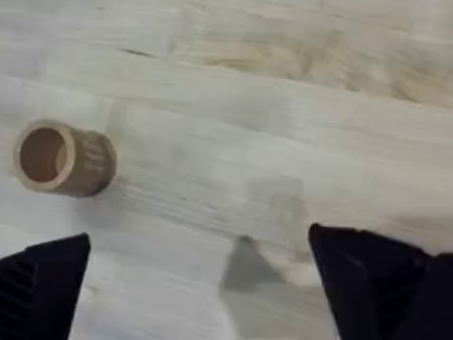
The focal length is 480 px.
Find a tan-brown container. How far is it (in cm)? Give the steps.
Pixel: (74, 146)
Opposite edges: (13, 151), (115, 166)
Span in the image = √((115 − 13)² + (166 − 151)²) = 103 px
Actual span ≈ 8.4 cm
Depth = focal length × actual span ÷ span in the image = 480 × 8.4 ÷ 103 = 39.1 cm
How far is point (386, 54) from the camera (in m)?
0.366
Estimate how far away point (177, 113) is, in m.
0.411
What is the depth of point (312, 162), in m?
0.375
